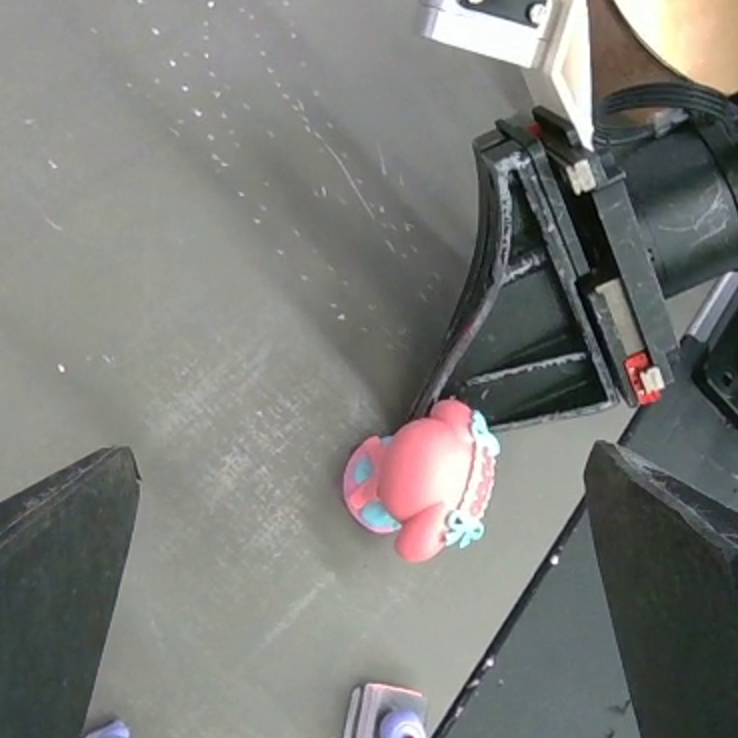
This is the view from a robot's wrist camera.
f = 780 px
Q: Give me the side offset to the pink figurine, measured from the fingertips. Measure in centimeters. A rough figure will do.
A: 2 centimetres right to line up with the pink figurine.
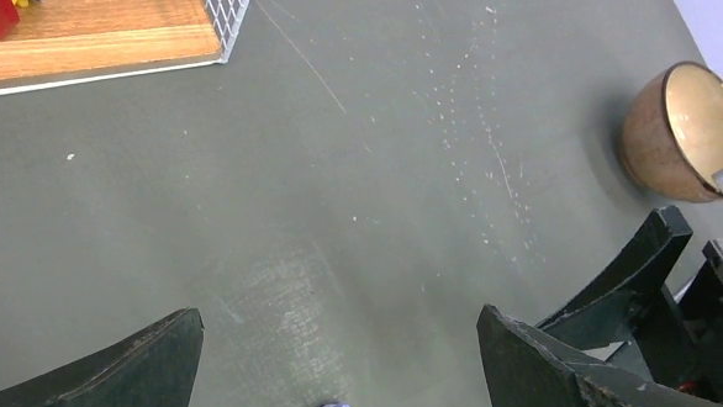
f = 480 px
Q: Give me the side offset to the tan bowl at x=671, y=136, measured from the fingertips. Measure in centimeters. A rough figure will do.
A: 27 centimetres right to line up with the tan bowl.
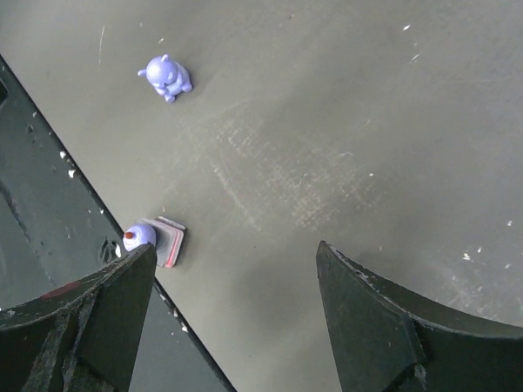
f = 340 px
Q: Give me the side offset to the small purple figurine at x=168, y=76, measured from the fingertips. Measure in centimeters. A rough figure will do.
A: 4 centimetres left to line up with the small purple figurine at x=168, y=76.
